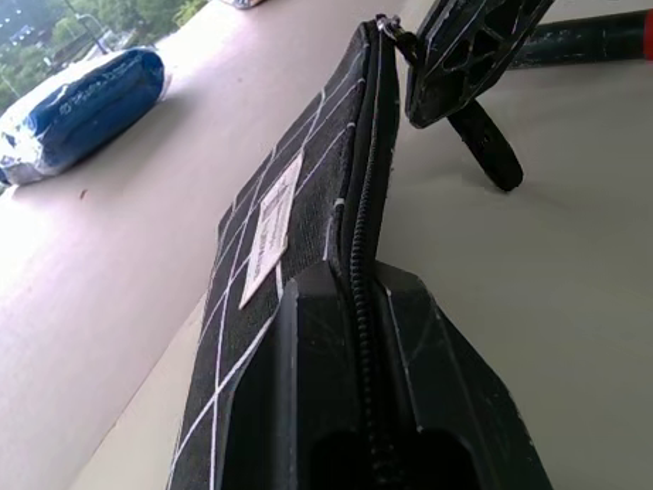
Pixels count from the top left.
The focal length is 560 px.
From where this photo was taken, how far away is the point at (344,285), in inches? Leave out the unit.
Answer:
3.4
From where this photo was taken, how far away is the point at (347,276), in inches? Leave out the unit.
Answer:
3.5
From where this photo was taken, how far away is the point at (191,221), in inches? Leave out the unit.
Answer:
11.6
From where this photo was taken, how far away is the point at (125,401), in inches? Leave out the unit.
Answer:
8.3
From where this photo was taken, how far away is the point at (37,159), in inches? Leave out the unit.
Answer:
16.9
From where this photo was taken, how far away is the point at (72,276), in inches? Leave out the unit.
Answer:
12.1
